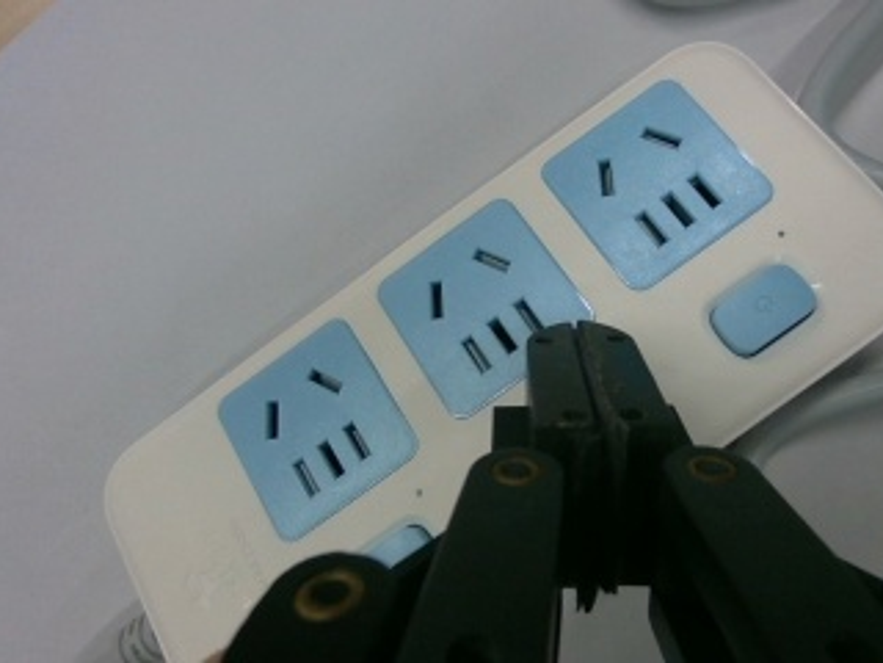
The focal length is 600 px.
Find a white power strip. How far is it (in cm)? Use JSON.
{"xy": [522, 332], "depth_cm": 11.8}
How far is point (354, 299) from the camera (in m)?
0.126
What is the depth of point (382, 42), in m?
0.177
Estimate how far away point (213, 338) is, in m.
0.164
